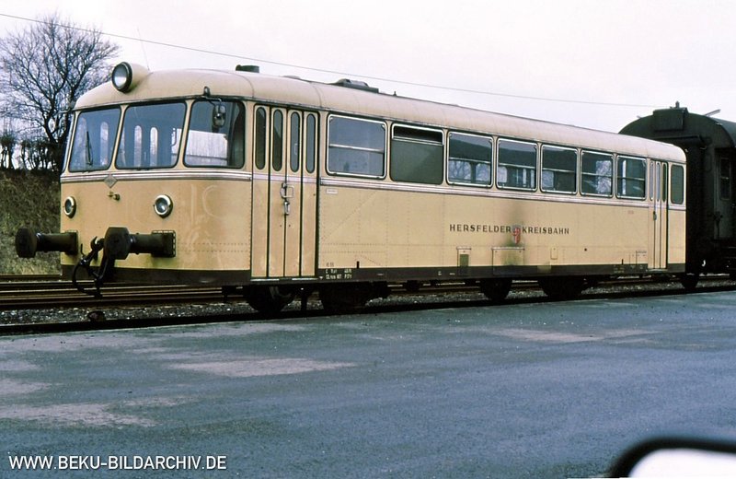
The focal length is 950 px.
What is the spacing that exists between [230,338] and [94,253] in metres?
2.77

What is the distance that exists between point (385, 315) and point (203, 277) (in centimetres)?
312

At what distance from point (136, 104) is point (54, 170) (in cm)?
3715

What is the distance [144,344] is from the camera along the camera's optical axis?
393 inches

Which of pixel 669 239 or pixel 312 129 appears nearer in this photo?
pixel 312 129

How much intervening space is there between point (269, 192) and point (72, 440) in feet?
23.6

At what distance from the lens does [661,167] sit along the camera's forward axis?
20.1 metres

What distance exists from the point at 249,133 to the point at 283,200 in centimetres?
99

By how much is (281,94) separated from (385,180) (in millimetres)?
2174

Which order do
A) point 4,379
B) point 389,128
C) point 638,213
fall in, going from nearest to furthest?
point 4,379, point 389,128, point 638,213

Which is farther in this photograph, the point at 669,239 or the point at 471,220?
the point at 669,239

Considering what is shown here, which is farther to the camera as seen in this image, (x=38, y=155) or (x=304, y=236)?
(x=38, y=155)

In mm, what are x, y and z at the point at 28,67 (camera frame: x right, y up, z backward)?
(-18043, 9107, -50594)

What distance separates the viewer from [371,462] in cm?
508

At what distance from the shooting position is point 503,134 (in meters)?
16.0

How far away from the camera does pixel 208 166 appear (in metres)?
12.1

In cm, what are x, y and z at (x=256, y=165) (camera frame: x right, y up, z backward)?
(-144, 95, -1229)

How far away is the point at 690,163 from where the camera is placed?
22.7 meters

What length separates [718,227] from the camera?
2248 cm

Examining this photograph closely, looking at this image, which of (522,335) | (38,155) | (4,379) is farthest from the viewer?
(38,155)

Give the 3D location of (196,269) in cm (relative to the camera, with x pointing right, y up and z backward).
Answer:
(-215, -37, -1193)

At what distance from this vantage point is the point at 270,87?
41.2 feet

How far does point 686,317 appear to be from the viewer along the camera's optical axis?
14.7 meters
